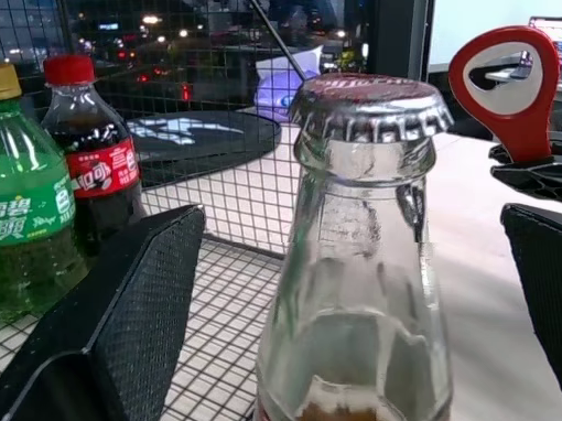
[request] Sliding the cap located at (346, 107) straight sideways in the image until it meets the red bottle opener, which direction would it travel: right or left?
[reply] right
[request] If the robot pushed the cap located at (346, 107) sideways toward the red bottle opener, would it push to the left or right, as seen by the camera?
[reply] right
[request] With two side-by-side cameras at this spot, which would have the bigger pixel offset between views: the red bottle opener or the cap located at (346, 107)?
[reply] the cap
